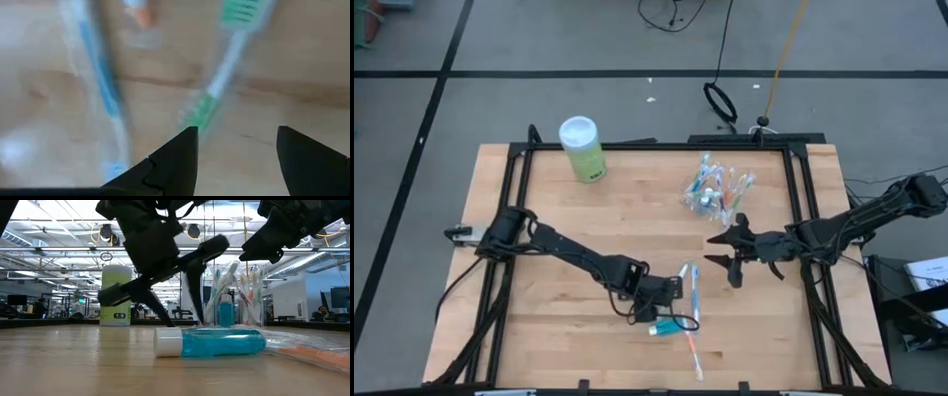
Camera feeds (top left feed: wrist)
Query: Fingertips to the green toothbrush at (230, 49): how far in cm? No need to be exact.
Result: 4 cm
